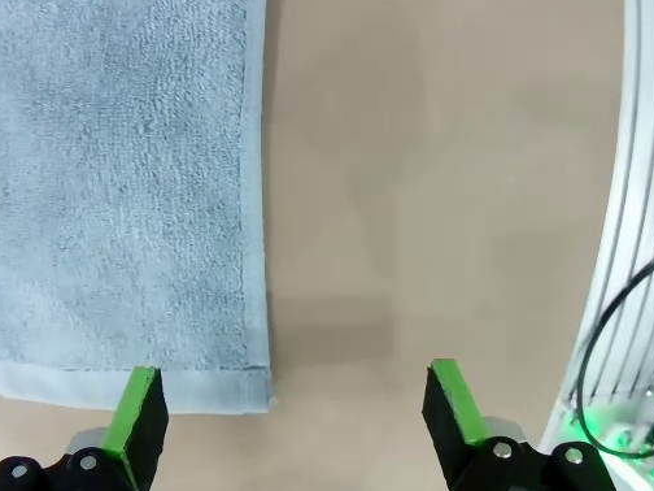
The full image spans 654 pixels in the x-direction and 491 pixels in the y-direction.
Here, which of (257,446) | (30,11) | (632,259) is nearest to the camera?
(30,11)

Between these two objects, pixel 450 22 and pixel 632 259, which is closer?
pixel 450 22

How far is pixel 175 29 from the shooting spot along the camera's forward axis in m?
0.14

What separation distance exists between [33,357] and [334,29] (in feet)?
0.54

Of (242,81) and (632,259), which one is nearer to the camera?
(242,81)

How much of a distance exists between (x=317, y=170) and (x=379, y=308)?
5.5cm

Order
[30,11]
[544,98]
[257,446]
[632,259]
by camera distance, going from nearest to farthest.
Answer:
[30,11]
[544,98]
[257,446]
[632,259]

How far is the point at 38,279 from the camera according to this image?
149 millimetres

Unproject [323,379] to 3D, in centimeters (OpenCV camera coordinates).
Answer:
(-0.1, 5.1, 17.6)

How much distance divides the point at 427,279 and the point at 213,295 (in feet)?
0.25

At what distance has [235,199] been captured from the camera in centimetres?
15.3

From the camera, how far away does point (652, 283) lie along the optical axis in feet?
1.18

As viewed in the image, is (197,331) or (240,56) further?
(197,331)

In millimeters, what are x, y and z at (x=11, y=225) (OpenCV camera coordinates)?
(-113, -7, 143)

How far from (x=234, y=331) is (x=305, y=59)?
9.7 cm

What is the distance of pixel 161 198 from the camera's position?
14.9 centimetres

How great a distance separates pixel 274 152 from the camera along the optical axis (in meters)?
0.15

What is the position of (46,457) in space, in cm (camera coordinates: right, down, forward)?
(-12.4, 9.6, 16.9)

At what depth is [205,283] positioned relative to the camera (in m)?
0.16

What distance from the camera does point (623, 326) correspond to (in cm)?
36.4

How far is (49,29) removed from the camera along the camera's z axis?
0.419 ft
